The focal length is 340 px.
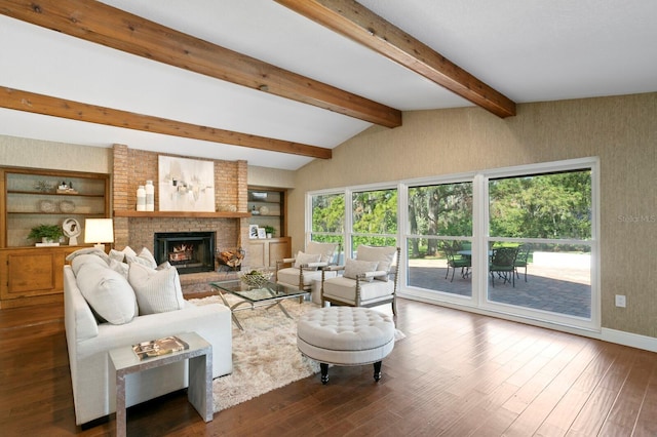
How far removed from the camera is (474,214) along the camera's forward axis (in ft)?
15.8

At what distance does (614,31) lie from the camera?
2.27m

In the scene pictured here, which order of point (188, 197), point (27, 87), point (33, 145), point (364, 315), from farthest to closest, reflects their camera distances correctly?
point (188, 197)
point (33, 145)
point (27, 87)
point (364, 315)

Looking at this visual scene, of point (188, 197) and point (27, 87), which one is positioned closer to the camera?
point (27, 87)

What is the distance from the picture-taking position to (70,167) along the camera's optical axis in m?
5.36

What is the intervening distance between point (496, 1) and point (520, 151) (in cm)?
259

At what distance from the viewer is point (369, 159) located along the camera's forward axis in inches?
246

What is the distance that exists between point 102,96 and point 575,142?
5637 mm

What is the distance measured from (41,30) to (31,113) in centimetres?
187

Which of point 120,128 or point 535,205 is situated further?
point 120,128

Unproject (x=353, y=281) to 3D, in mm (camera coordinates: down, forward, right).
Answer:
(833, 4461, 332)

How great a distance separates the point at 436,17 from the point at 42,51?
3.59 metres

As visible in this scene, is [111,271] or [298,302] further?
[298,302]

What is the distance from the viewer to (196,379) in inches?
89.0

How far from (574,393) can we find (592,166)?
2506 millimetres

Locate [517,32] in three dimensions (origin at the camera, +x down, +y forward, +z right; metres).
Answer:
(-1.36, 2.46, 1.38)

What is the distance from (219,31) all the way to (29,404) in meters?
3.23

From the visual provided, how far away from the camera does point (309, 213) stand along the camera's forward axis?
7809mm

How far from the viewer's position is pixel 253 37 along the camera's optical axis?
10.2 feet

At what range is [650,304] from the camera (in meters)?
3.36

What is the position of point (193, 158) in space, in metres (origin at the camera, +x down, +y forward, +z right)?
(-1.16, 6.55, -2.62)

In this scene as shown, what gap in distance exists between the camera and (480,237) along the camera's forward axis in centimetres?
474

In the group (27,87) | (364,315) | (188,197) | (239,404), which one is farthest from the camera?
(188,197)
